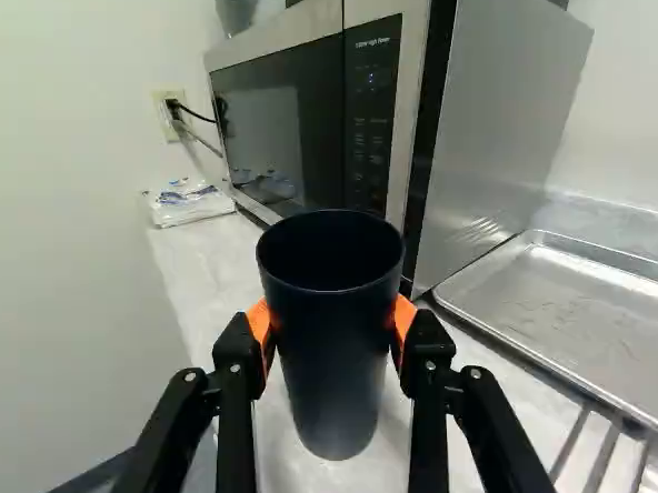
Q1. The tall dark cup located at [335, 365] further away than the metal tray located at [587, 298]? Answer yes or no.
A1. no

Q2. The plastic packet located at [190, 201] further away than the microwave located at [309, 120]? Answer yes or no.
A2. yes

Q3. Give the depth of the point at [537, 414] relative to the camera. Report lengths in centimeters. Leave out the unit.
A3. 21.5

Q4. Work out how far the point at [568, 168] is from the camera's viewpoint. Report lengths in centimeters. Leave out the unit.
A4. 45.8

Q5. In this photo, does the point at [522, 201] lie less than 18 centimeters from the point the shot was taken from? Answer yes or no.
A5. no

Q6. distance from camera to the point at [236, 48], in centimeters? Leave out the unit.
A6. 39.3

